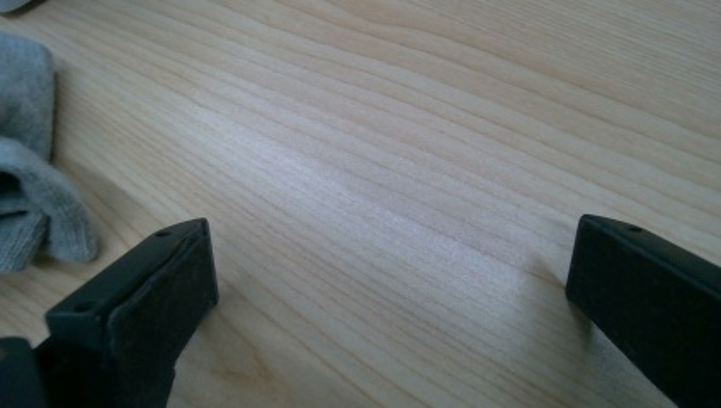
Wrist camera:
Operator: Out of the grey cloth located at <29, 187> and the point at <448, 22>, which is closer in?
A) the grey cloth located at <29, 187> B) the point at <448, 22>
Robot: A
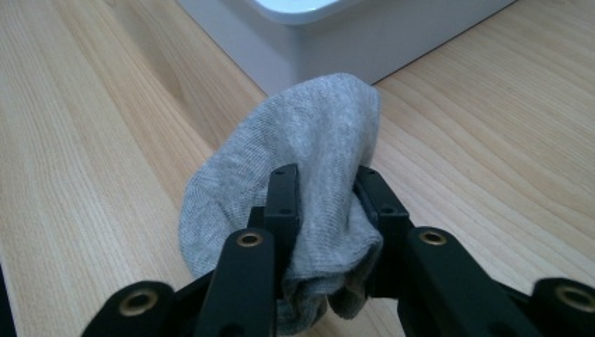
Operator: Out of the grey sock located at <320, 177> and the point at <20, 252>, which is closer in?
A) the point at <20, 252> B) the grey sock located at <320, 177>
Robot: B
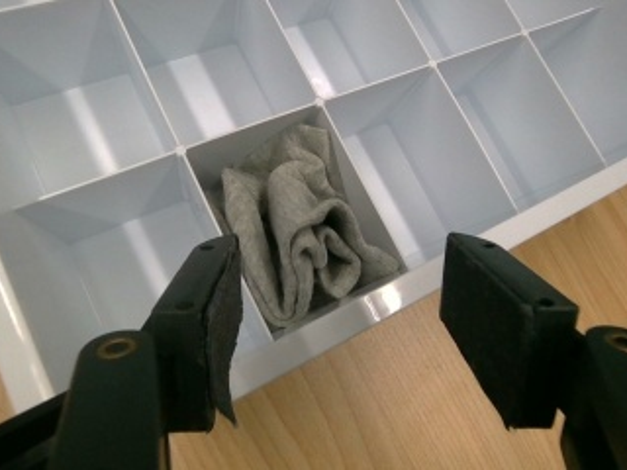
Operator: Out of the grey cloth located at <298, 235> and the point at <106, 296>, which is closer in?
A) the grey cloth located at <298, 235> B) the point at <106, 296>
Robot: A
